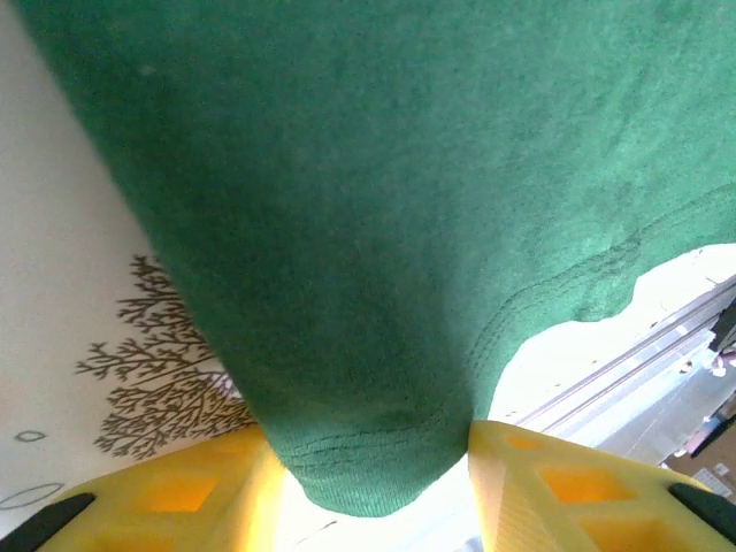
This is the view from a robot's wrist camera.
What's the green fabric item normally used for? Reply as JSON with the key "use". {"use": "worn as clothing"}
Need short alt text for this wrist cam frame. Yellow gripper fingers holding green fabric
For this image, is the camera closer to the green hem at (380, 230) or not, when compared with the surface at (535, 281)? Return a boolean. true
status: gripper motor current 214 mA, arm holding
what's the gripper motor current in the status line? The gripper motor current is 214 mA.
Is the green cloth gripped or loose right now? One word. Gripped
Compared with the surface at (246, 335), is the surface at (17, 89) farther from the camera? Return a boolean. false
